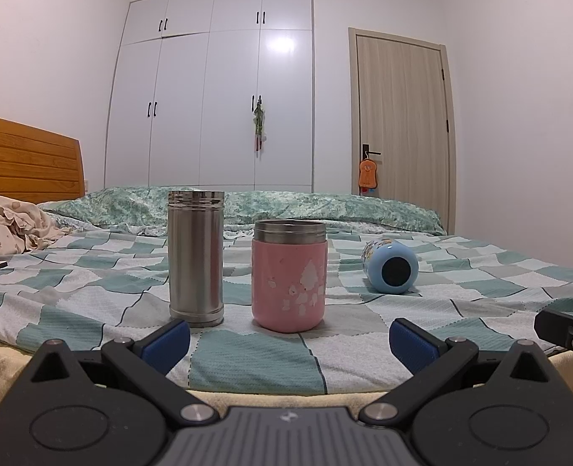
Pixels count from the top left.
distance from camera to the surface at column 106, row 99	2.21 metres
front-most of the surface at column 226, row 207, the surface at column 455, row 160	The surface at column 226, row 207
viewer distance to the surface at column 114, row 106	2.27 metres
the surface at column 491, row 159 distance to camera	1.92 metres
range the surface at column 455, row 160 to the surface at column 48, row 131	3.07 metres
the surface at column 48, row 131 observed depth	1.47 metres
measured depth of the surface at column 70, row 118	1.75 metres
